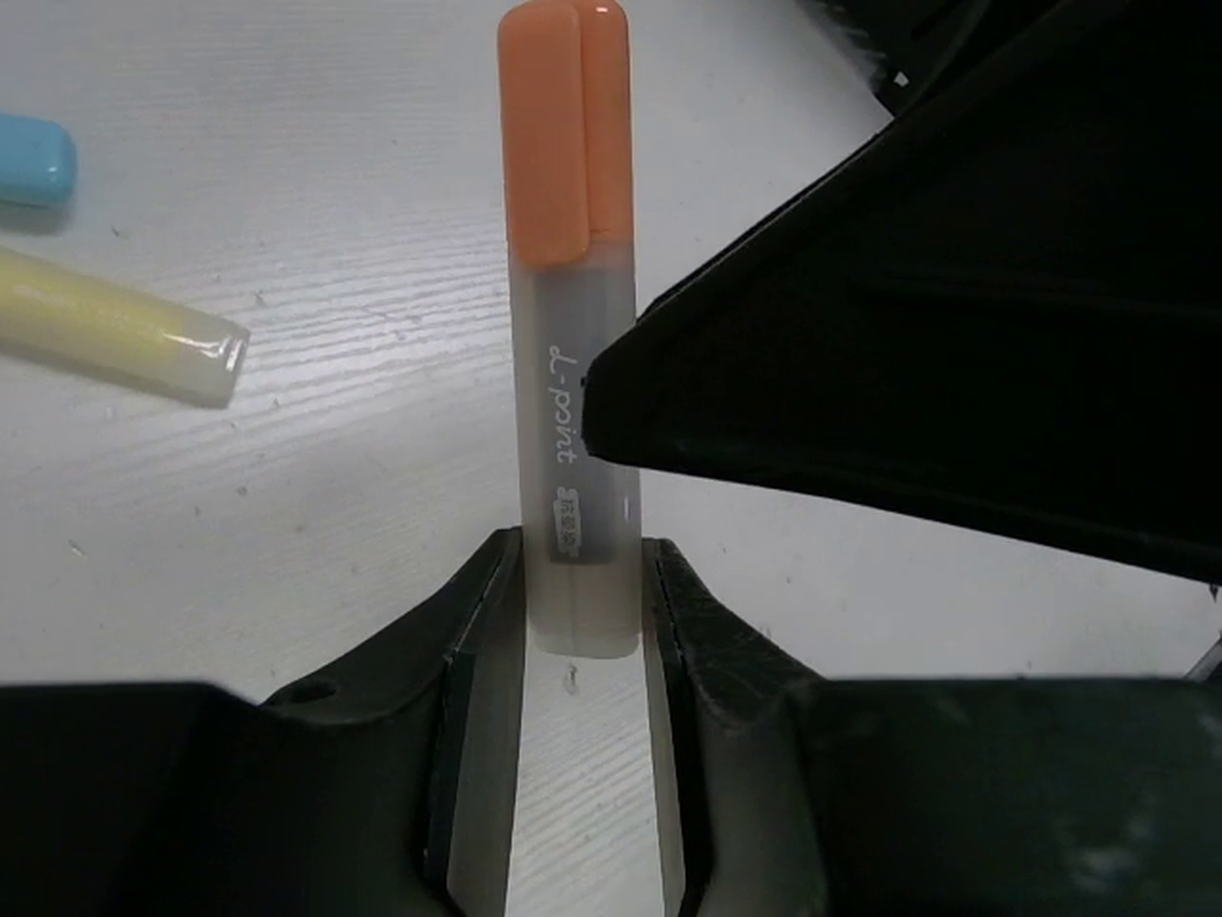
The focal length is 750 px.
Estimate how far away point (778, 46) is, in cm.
38.2
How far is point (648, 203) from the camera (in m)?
0.320
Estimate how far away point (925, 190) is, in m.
0.074
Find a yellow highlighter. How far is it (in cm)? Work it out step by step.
Location: (58, 314)
Endpoints: (103, 367), (126, 289)
Size in the image = √((126 - 103)² + (367 - 289)²) = 81 px
Physical size ≈ 2.3 cm
Depth = focal length · physical size / size in the image = 750 · 2.3 / 81 = 21.3 cm
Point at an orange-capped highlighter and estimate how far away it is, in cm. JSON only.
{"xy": [566, 123], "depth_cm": 12.6}
